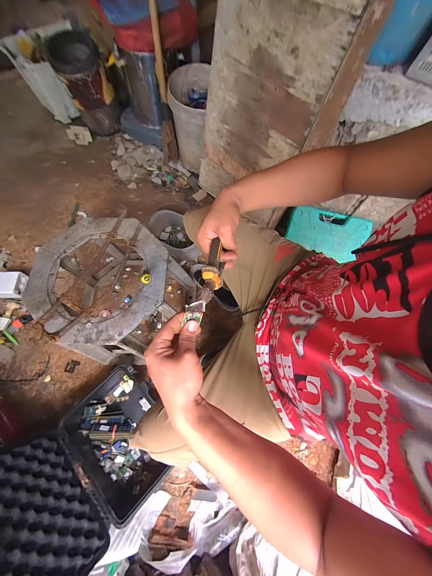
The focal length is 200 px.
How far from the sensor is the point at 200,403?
263mm

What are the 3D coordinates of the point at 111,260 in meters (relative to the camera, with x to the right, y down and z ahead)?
(-0.520, -0.135, 1.019)

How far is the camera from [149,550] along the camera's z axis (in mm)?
634

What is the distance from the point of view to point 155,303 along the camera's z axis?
56.9cm

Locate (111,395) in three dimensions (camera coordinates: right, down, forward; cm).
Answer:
(-41.2, 42.3, 80.4)

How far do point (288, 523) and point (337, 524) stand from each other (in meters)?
0.051

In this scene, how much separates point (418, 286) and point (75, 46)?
1848 millimetres

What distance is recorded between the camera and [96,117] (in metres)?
1.242

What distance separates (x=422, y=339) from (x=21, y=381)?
3.983 feet

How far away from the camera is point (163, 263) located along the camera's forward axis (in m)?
0.611

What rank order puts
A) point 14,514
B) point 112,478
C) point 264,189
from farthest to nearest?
point 112,478, point 14,514, point 264,189

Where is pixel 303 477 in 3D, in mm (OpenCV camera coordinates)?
(108, 232, 251)

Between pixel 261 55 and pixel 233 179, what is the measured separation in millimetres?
392

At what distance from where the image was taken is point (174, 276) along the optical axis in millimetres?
770

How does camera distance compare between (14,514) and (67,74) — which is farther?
(67,74)

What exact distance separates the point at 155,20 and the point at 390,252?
52.02 inches

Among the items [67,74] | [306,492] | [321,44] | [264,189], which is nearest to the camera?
[306,492]

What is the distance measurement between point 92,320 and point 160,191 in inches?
34.63

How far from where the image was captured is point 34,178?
1.192 m

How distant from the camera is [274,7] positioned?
559 millimetres

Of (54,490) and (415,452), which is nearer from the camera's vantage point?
(415,452)

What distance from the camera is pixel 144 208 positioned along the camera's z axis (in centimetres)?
110.9

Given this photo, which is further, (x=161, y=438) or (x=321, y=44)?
(x=321, y=44)
